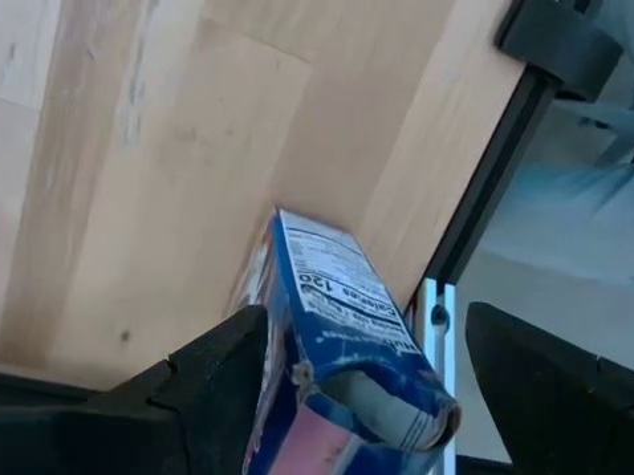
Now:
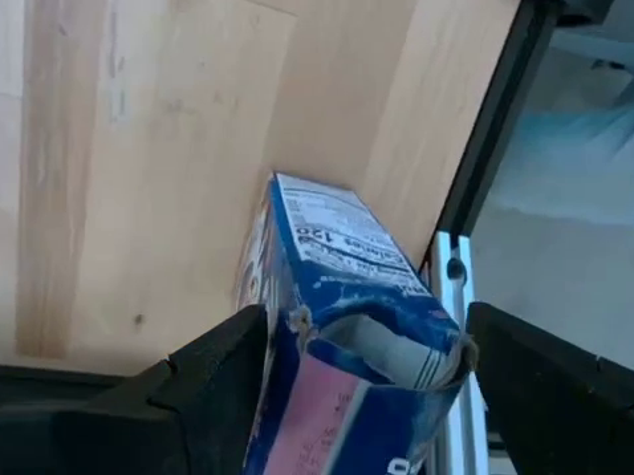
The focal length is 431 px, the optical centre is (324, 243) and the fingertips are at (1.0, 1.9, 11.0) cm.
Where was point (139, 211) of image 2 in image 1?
[140, 231]
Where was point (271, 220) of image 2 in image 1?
[272, 258]
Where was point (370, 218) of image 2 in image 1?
[366, 265]
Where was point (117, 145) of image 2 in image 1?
[127, 166]
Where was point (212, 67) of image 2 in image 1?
[229, 102]
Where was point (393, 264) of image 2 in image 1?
[386, 317]
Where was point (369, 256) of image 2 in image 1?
[364, 308]
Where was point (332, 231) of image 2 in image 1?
[332, 280]
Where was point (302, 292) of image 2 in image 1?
[305, 345]
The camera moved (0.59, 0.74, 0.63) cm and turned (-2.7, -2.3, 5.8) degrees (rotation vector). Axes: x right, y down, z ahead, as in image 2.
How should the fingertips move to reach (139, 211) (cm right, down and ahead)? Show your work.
In image 1: (140, 231)
Lens distortion: small
With the camera's turn undone = (140, 231) rotated by (2.7, 2.3, -5.8) degrees = (159, 229)
Shift in x = 159 − 139 = 20 px
Pixels from centre = 159 − 324 = -165 px
Depth = (focal length × move right − pixels from centre × move ahead) / shift = (431 × 0.59 − (-165) × 0.63) / 20 = (254.29 − (-103.95)) / 20 = 358.24 / 20 = 17.9 cm
Right of the camera = (x − centre x) × depth / focal length = (139 − 324) × 17.9 / 431 = -7.7 cm
Down from the camera = (y − centre y) × depth / focal length = (211 − 243) × 17.9 / 431 = -1.3 cm
Offset = (right, down, depth) − fingertips = (-7.7, -1.3, 17.9) − (1.0, 1.9, 11.0) = (-8.7, -3.2, 6.9) cm
Would closing now pinch that exact spot? no
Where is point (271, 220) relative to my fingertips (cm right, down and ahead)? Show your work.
In image 1: (272, 258)
Lens distortion: small
With the camera's turn undone = (272, 258) rotated by (2.7, 2.3, -5.8) degrees = (290, 242)
Shift in y = 242 − 220 = 22 px
Pixels from centre = 242 − 243 = -1 px
Depth = (focal length × move down − pixels from centre × move ahead) / shift = (431 × 0.74 − (-1) × 0.63) / 22 = (318.94 − (-0.63)) / 22 = 319.57 / 22 = 14.5 cm
Right of the camera = (x − centre x) × depth / focal length = (271 − 324) × 14.5 / 431 = -1.8 cm
Down from the camera = (y − centre y) × depth / focal length = (220 − 243) × 14.5 / 431 = -0.8 cm
Offset = (right, down, depth) − fingertips = (-1.8, -0.8, 14.5) − (1.0, 1.9, 11.0) = (-2.8, -2.7, 3.5) cm
Would closing now pinch that exact spot? no
